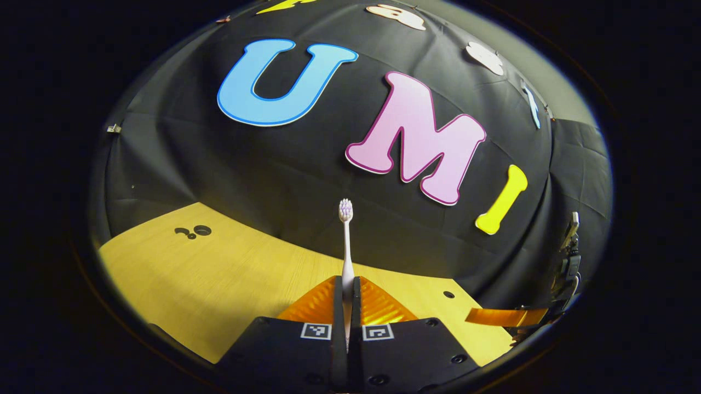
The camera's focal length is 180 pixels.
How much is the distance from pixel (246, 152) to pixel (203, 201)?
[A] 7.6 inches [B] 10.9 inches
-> B
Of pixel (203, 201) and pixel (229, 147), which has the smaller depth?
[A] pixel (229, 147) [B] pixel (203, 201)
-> A
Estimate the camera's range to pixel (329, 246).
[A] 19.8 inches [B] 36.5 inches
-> A
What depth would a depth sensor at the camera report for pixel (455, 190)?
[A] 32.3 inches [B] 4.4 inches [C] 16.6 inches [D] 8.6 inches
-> C
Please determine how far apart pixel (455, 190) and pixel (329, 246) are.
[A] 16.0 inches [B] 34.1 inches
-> A
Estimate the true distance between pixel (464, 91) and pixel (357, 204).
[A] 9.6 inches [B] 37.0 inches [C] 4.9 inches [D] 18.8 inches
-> D
